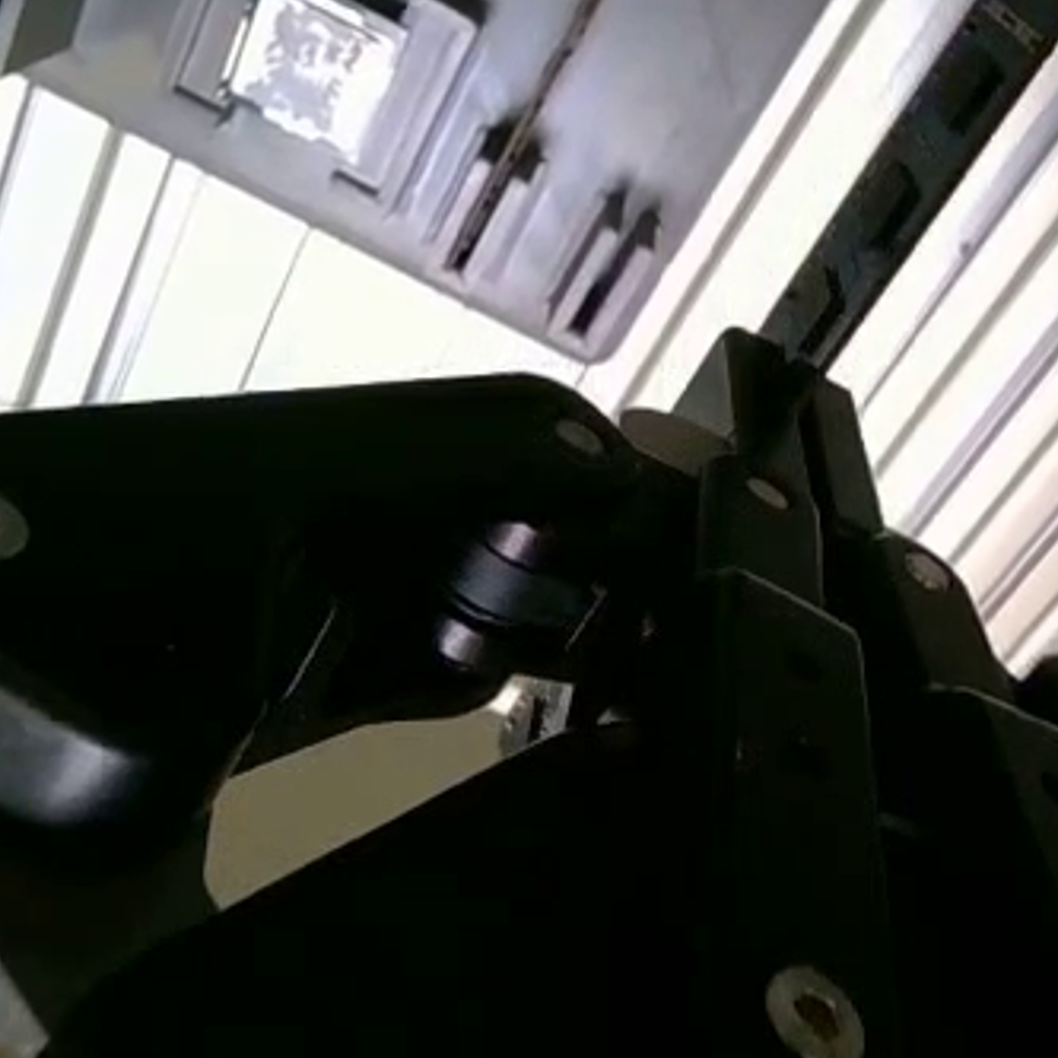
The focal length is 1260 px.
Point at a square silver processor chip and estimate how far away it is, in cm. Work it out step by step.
Position in the image: (312, 68)
Opposite edges: (242, 32), (381, 95)
Size in pixels = sqrt((381 - 242)**2 + (95 - 32)**2) = 153 px
Actual size ~ 3.6 cm
Depth = focal length * actual size / size in pixels = 1260 * 3.6 / 153 = 29.6 cm
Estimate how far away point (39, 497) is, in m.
0.077
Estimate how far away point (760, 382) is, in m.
0.144
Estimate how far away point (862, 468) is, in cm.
13.6
